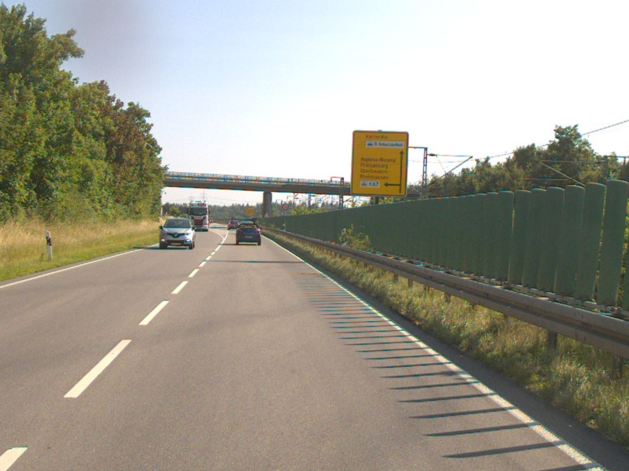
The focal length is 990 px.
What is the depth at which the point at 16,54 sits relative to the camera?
48.5 metres

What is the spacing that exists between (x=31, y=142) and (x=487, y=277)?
32.0 m

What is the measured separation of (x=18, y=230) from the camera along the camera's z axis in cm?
3753

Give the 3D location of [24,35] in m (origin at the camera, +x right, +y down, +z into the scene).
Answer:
(-14.15, -9.33, 47.56)

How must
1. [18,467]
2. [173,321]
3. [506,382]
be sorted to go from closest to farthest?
[18,467] < [506,382] < [173,321]

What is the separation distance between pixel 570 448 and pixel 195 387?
12.0 feet

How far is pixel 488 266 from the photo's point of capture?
1460cm

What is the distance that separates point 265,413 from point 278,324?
6741 millimetres

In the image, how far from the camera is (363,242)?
94.2ft

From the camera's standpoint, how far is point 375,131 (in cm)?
3996

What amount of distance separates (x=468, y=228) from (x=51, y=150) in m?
33.7

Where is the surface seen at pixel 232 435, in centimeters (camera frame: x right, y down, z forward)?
(-60, 138, 714)

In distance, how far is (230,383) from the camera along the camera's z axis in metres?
9.31

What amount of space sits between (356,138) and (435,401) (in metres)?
31.9

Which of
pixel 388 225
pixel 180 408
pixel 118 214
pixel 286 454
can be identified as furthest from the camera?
pixel 118 214

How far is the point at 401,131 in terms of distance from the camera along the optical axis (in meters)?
40.1

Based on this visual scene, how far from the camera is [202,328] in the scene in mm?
13956

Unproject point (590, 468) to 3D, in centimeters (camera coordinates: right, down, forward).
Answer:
(178, 143, 644)

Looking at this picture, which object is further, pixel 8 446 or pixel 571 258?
pixel 571 258

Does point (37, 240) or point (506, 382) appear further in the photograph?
point (37, 240)

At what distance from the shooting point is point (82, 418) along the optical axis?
7517 mm

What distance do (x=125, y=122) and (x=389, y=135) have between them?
130 feet
